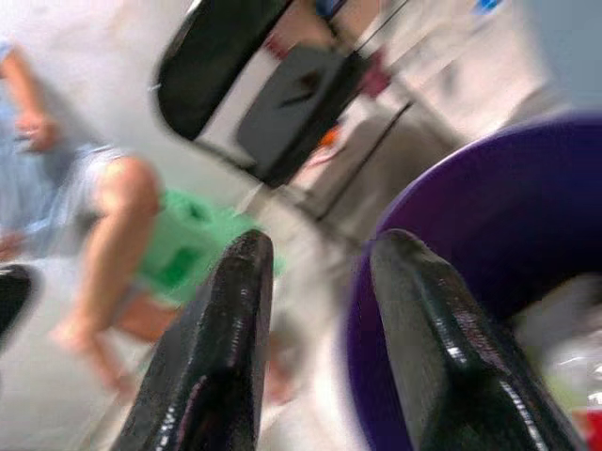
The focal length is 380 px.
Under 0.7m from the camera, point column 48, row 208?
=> No
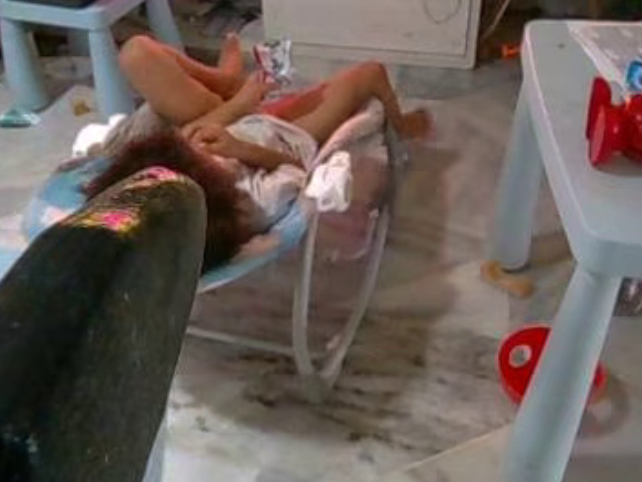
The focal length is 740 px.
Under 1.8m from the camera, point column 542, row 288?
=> Yes
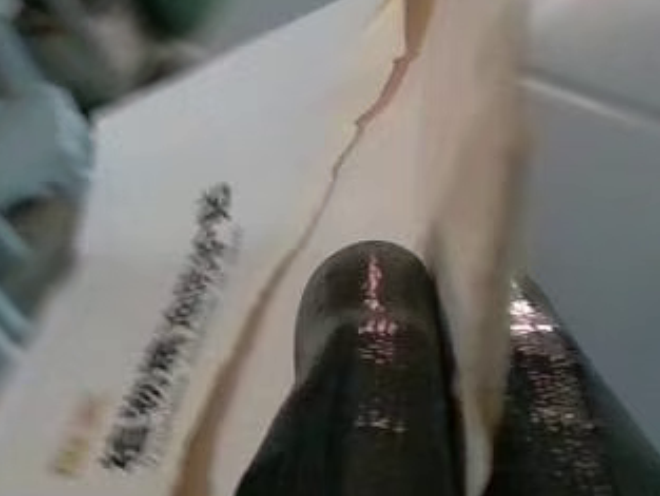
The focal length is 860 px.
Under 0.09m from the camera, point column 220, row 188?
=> No
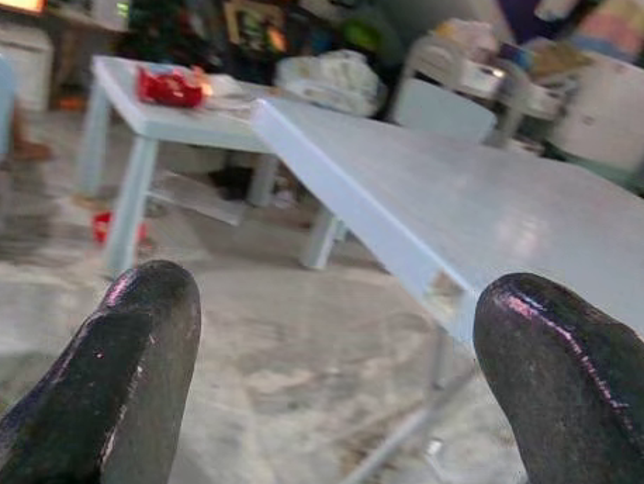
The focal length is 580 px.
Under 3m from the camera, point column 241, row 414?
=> Yes
